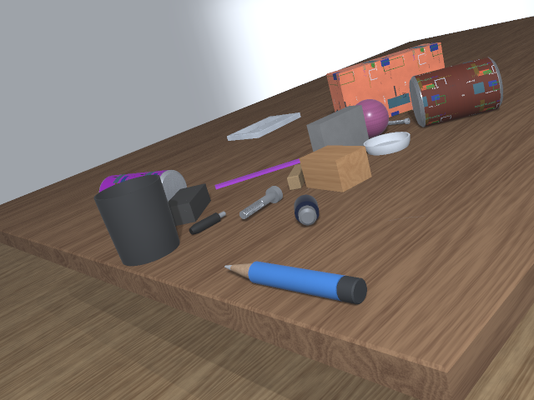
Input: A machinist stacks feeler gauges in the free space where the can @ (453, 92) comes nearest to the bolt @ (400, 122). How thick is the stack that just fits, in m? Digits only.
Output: 0.015
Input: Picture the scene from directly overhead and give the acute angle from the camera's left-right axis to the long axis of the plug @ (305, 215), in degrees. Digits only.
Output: 89
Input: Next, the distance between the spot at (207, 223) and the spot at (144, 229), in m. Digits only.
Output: 0.080
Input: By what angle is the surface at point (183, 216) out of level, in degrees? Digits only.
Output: 90
